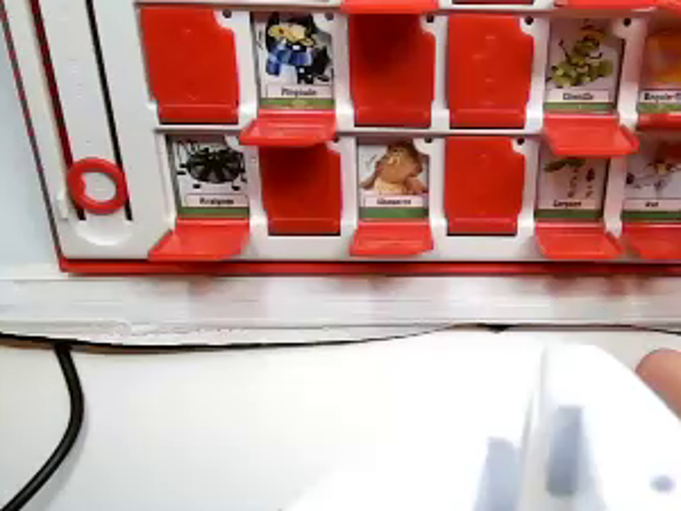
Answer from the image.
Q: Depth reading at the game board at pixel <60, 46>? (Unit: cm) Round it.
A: 26
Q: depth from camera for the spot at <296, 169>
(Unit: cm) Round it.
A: 28
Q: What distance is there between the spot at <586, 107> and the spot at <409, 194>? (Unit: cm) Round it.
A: 7
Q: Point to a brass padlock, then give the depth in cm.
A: not in frame
